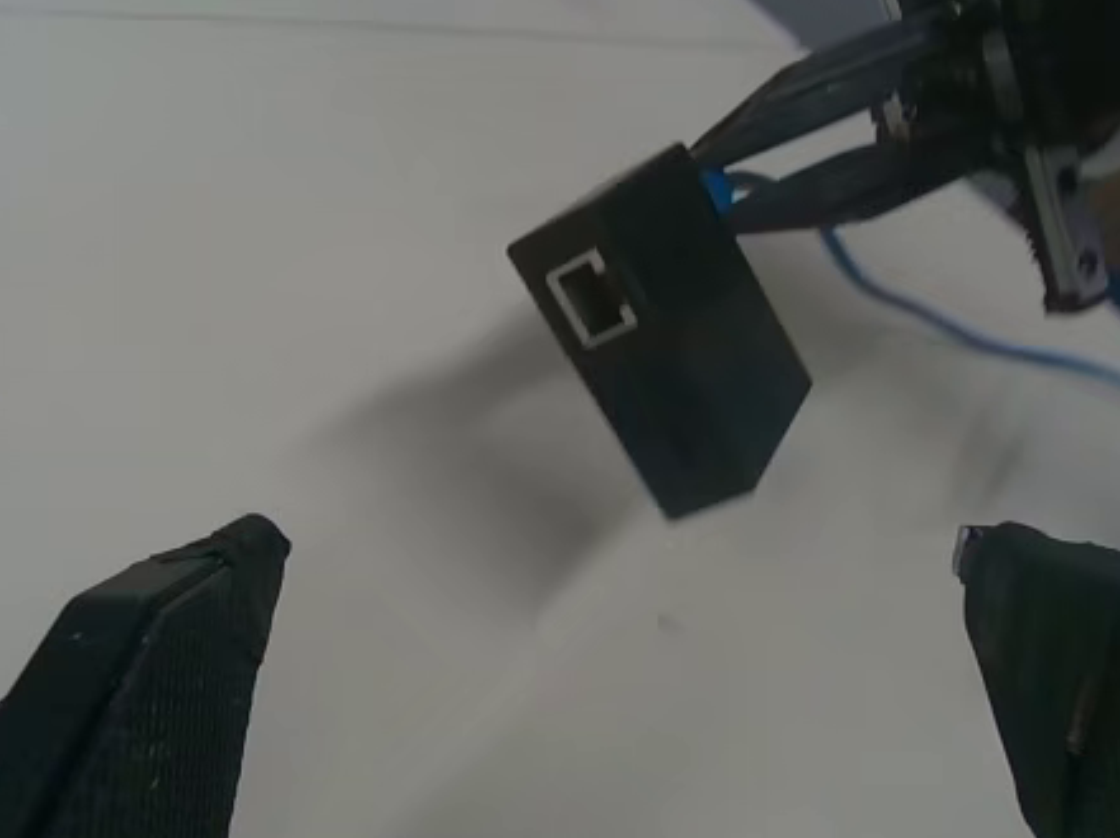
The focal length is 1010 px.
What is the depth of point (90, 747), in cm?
6.2
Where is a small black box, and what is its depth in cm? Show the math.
Location: (641, 278)
Opposite edges: (592, 193), (758, 476)
Span in the image = √((758 - 592)² + (476 - 193)²) = 328 px
Real span ≈ 5.8 cm
Distance from the camera = focal length · real span / span in the image = 1010 · 5.8 / 328 = 17.9 cm
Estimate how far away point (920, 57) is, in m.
0.211
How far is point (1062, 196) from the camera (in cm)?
21.3
